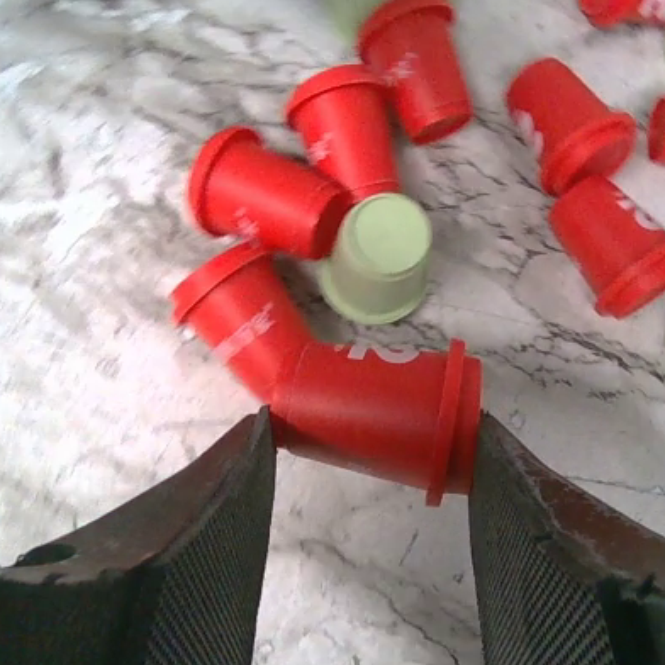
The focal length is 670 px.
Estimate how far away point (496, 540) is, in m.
0.111
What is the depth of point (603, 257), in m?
0.214
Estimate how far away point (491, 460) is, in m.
0.116
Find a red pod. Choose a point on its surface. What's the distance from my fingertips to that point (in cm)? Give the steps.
Where the fingertips would meet: pixel (356, 434), depth ≈ 14.9 cm
Red pod: pixel (628, 260), depth ≈ 20.9 cm
Forward = object depth − fingertip depth = 20.9 − 14.9 = 6.0 cm
Right of the fingertips ≈ 8.3 cm
Down from the fingertips ≈ -4.7 cm
Distance = √(forward² + right² + down²) = √(6.0² + 8.3² + (-4.7)²) = 11.3 cm
